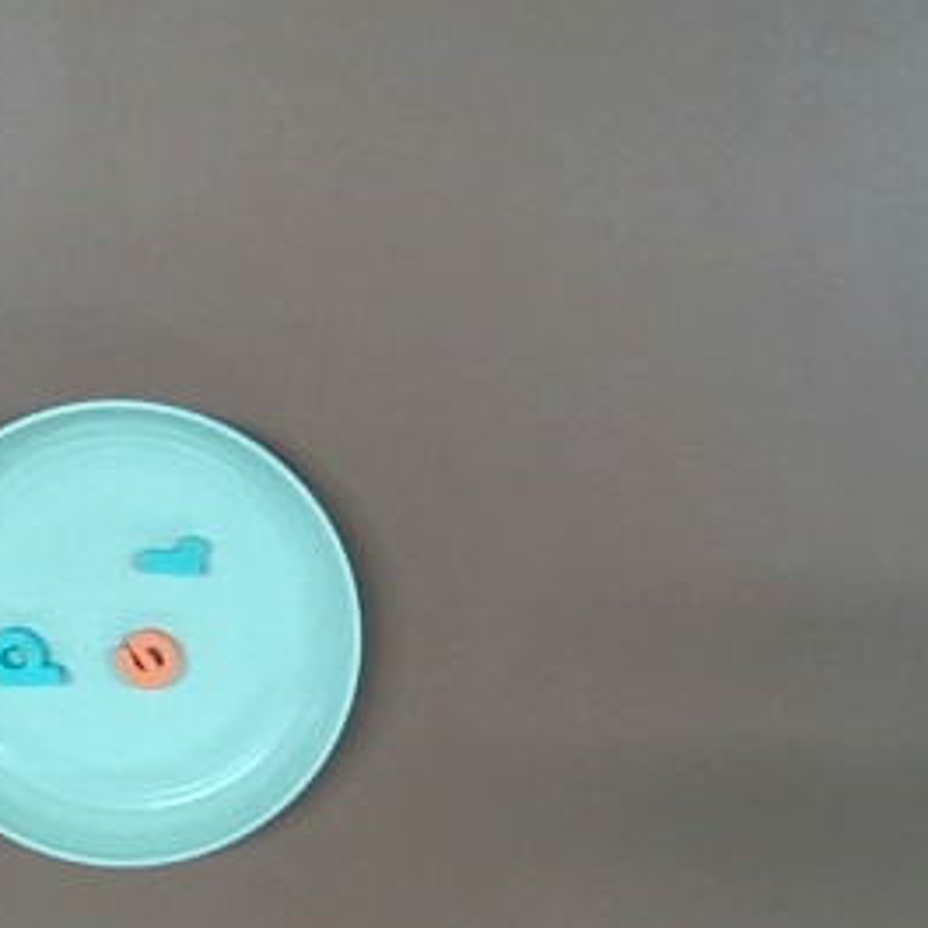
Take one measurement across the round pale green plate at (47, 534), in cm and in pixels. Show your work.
Real span ≈ 19.9 cm
Edges: (119, 400), (119, 863)
Span in the image = 863 − 400 = 463 px
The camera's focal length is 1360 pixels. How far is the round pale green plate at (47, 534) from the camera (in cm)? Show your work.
Distance = focal length × real span ÷ span in the image = 1360 × 19.9 ÷ 463 = 58.5 cm
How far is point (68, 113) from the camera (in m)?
0.547
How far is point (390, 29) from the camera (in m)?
0.539
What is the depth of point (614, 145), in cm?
54.5
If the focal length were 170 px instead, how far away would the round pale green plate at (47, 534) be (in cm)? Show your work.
Distance = focal length × real span ÷ span in the image = 170 × 19.9 ÷ 463 = 7.3 cm
